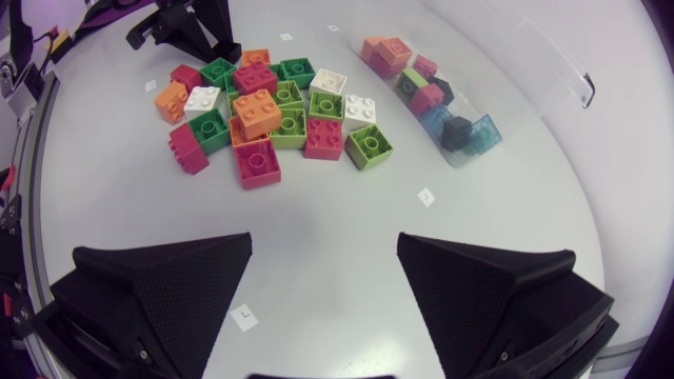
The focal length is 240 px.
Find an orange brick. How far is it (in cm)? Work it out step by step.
Pixel: (256, 108)
Edge pixels: (240, 120), (276, 106)
Apparent span = √((276 - 240)² + (120 - 106)²) = 39 px
True span ≈ 2.9 cm
Distance from the camera = focal length · true span / apparent span = 240 · 2.9 / 39 = 17.8 cm
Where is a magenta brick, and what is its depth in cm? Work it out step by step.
Pixel: (321, 147)
Edge pixels: (322, 158), (325, 120)
Apparent span = √((325 - 322)² + (158 - 120)²) = 38 px
True span ≈ 3.5 cm
Distance from the camera = focal length · true span / apparent span = 240 · 3.5 / 38 = 22.1 cm
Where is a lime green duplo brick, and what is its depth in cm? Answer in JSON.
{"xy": [369, 147], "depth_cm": 20.8}
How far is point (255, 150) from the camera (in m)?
0.19
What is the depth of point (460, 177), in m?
0.24
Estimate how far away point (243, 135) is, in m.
0.19
